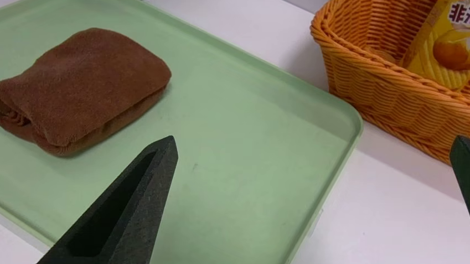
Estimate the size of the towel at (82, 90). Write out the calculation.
Real size ≈ 12.7 cm
Opposite edges: (13, 133), (148, 50)
Size in the image = sqrt((148 - 13)^2 + (133 - 50)^2) = 158 px
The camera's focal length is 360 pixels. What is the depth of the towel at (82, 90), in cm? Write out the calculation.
Distance = focal length * real size / size in the image = 360 * 12.7 / 158 = 28.9 cm
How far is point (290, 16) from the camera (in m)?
0.494
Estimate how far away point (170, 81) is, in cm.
36.2
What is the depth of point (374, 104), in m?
0.357
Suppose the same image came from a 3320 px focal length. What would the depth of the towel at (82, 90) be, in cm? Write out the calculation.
Distance = focal length * real size / size in the image = 3320 * 12.7 / 158 = 266.9 cm
